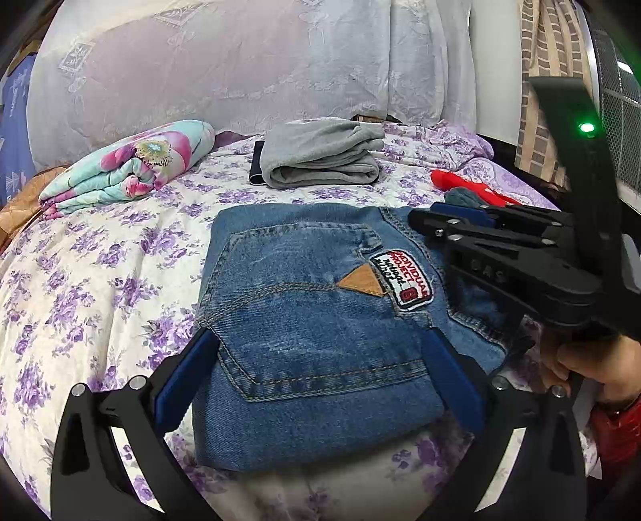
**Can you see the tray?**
no

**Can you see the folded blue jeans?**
yes

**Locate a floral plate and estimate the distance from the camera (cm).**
I can't answer that: there isn't a floral plate in the photo.

